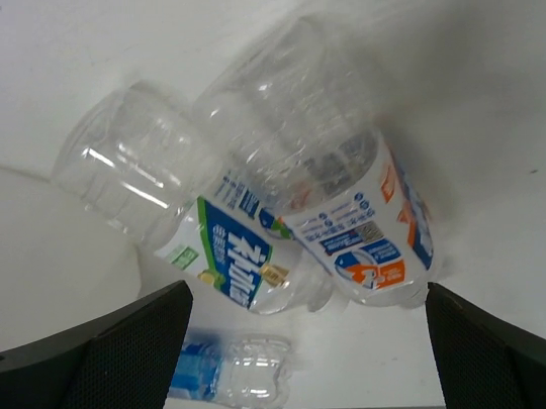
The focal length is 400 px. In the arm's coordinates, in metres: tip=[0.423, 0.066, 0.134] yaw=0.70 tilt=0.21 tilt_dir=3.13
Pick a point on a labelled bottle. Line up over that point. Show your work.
Labelled bottle: pixel (138, 162)
Where the gripper would land: (331, 196)
Offset right in the image ≈ -0.124 m
Offset up in the image ≈ -0.013 m (measured parallel to the ground, though from here the point appears above the landing spot)
Image right, in the arm's axes = (cos(yaw), sin(yaw)) = (cos(0.70), sin(0.70)) = (0.765, 0.644)
Image up, in the arm's axes = (-sin(yaw), cos(yaw)) = (-0.644, 0.765)
Move = offset right × image right + offset up × image up = -0.124 × (0.765, 0.644) + (-0.013) × (-0.644, 0.765) = (-0.086, -0.090) m
New position = tip + move = (0.423, 0.066) + (-0.086, -0.090) = (0.337, -0.024) m
Distance to move = √((-0.086)² + (-0.090)²) = 0.124 m
Lined up already (within 0.02 m)? 0.124 ≥ 0.02, so no
